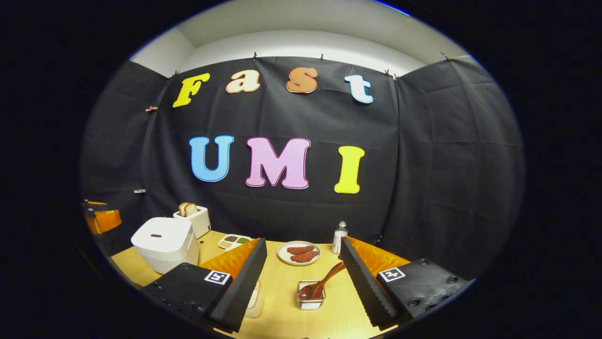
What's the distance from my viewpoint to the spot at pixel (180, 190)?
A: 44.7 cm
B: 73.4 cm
B: 73.4 cm
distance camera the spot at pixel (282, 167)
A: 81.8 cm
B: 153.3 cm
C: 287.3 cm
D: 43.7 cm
A: 81.8 cm
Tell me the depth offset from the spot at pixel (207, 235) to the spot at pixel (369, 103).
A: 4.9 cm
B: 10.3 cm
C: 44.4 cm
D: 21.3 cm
D: 21.3 cm
